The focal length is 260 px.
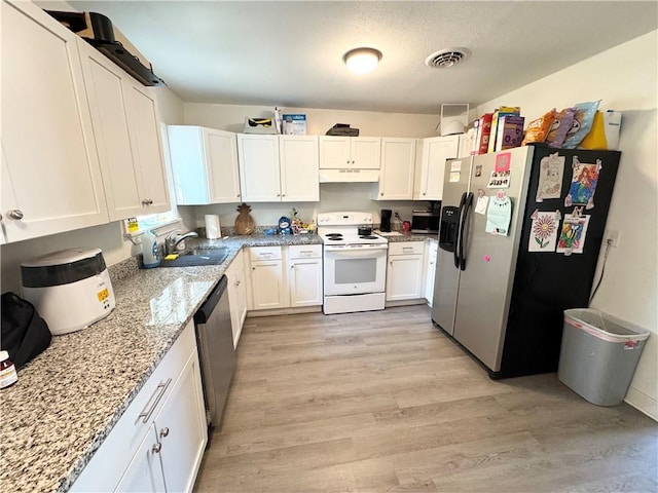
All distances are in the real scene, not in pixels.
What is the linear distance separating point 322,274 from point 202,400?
1.81 metres

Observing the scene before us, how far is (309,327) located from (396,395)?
118 cm

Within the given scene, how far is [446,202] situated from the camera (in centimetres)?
254

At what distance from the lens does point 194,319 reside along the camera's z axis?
4.50 feet

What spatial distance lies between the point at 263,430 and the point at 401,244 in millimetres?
2249

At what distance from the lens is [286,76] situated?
2318 millimetres

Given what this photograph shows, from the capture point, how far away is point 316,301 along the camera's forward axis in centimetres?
309

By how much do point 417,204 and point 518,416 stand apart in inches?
102

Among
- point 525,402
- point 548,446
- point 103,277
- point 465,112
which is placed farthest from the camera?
point 465,112

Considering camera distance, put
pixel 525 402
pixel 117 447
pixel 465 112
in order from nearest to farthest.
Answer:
pixel 117 447, pixel 525 402, pixel 465 112

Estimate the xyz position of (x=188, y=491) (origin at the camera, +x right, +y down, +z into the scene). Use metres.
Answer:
(-0.64, 1.12, 1.20)

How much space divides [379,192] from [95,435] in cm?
313

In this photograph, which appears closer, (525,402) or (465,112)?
(525,402)

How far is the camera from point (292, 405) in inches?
72.2

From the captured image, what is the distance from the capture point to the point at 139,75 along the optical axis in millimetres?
1499

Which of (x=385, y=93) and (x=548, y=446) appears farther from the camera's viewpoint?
(x=385, y=93)

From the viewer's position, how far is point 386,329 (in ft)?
9.20

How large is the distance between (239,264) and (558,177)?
8.67 feet

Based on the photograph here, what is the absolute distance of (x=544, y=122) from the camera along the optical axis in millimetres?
1724

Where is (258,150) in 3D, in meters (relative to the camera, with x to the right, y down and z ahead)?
(-0.79, -1.08, 2.96)

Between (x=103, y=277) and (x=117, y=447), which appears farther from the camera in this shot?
(x=103, y=277)

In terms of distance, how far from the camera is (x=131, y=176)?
4.69 ft

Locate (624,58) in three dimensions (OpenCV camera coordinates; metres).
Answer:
(2.04, -1.30, 1.82)
